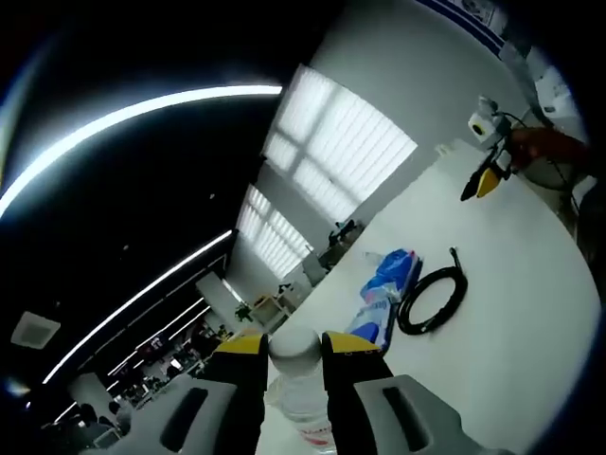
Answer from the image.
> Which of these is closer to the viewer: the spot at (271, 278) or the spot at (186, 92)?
Pretty sure it's the spot at (186, 92).
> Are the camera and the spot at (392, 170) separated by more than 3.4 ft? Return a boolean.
true
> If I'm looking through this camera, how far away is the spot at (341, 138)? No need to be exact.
Maybe 7 ft.
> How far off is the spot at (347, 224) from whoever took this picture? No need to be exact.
That's 8 ft.
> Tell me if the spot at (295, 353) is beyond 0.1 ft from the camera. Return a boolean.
true
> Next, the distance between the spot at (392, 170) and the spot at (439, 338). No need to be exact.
Approximately 7 ft.
